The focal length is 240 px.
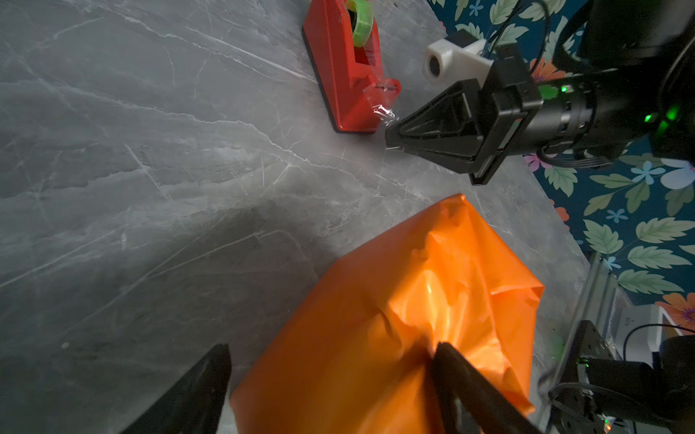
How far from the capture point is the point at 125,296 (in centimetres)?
15.3

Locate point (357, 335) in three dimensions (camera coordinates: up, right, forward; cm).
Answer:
(-4.1, 0.8, 9.0)

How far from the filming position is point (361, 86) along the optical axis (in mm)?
243

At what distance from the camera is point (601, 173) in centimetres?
52.7

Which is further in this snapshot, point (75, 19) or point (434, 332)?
point (75, 19)

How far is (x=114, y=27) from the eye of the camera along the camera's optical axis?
0.204m

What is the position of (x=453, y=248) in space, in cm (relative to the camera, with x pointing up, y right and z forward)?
(-1.3, 5.1, 10.6)

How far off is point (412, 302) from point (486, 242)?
0.187ft

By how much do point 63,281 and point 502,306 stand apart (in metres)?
0.239

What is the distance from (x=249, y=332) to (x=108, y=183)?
13.8 cm

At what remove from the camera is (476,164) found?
21.7 cm

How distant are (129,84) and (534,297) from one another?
306 mm

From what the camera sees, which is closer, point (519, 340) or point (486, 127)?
point (519, 340)

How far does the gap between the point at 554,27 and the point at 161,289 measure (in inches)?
31.70

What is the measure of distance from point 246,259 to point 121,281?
0.076m

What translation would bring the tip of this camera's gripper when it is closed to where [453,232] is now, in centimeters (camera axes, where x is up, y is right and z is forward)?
(4.4, 5.3, 1.4)

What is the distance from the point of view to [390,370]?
3.22 inches

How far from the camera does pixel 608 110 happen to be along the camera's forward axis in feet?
0.602

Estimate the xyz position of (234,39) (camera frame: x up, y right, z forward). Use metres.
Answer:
(0.176, -0.107, 0.255)

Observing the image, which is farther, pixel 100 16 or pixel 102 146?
pixel 100 16

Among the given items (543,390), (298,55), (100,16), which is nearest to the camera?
(100,16)

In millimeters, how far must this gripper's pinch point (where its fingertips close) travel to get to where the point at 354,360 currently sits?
12

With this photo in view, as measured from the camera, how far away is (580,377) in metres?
0.322

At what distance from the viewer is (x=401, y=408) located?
7.8cm

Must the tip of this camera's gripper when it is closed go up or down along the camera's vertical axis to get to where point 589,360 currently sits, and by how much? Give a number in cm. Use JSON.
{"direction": "down", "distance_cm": 13.5}

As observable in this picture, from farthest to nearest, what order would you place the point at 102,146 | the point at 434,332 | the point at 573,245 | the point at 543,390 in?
the point at 573,245 → the point at 543,390 → the point at 102,146 → the point at 434,332

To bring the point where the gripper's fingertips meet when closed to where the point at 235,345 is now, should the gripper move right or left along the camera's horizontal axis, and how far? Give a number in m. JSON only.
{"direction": "left", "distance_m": 0.071}
